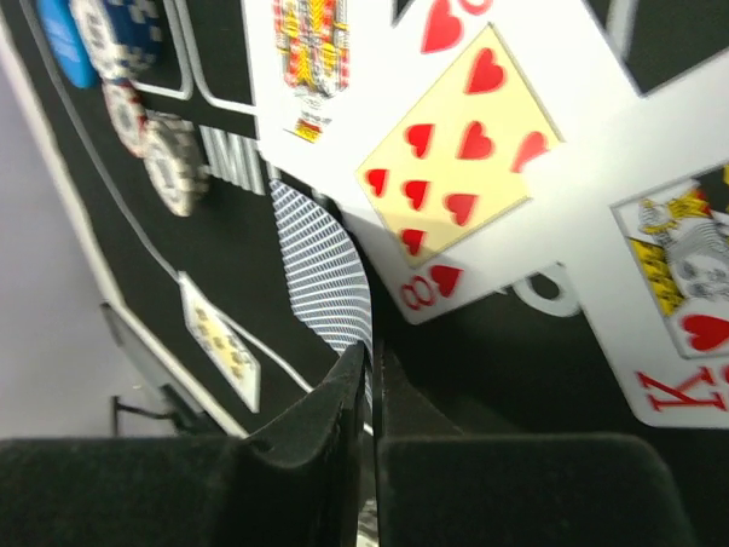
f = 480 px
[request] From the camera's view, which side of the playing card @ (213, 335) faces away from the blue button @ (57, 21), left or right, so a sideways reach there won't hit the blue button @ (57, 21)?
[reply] right
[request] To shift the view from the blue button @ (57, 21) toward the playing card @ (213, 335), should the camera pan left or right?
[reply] right
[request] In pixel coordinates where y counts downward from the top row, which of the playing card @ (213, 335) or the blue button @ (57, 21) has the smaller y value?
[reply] the blue button
